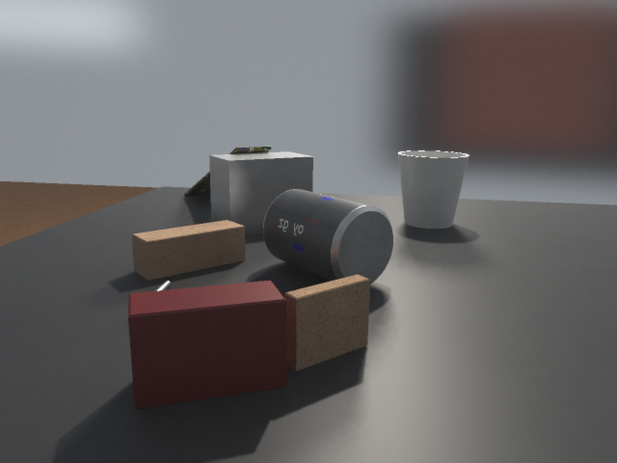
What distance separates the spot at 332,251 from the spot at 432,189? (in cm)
About 27.9 cm
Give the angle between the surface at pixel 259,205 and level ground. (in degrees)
About 90 degrees
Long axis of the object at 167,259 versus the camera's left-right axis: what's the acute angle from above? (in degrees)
About 39 degrees
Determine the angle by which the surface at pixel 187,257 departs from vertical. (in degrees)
About 0 degrees
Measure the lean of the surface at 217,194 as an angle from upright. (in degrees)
About 0 degrees
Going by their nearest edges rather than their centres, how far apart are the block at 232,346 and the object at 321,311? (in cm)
About 0.6 cm
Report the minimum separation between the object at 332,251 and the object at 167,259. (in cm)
About 2.4 cm
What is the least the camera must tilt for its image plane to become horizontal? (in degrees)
About 76 degrees
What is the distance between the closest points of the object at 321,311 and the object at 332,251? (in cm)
About 8.1 cm
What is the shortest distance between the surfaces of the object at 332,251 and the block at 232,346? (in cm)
About 12.0 cm
